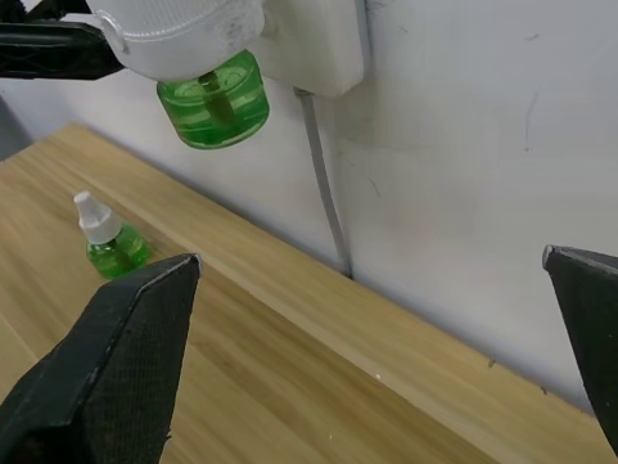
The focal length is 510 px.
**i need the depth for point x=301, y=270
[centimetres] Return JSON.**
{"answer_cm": 37.2}

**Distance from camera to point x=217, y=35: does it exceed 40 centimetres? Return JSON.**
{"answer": false}

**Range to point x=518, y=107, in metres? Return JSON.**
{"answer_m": 0.205}

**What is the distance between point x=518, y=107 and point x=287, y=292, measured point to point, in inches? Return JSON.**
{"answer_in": 8.3}

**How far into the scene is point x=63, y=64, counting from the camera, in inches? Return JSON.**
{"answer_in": 9.1}

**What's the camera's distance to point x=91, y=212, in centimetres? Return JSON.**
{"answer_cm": 38.5}

